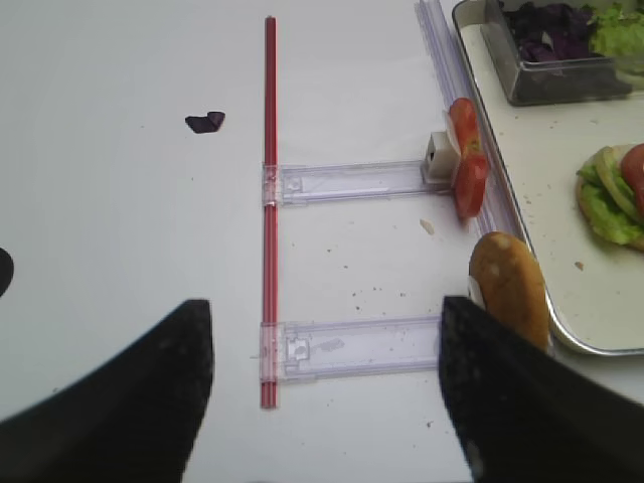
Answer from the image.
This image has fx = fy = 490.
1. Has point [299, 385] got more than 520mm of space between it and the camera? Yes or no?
no
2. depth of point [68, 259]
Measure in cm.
Approximately 37.8cm.
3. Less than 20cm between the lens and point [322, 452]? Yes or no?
no
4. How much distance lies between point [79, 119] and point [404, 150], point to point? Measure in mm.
Roughly 299mm in a straight line.
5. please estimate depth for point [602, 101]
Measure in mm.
446mm from the camera.
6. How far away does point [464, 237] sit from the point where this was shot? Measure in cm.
Around 37.6cm.
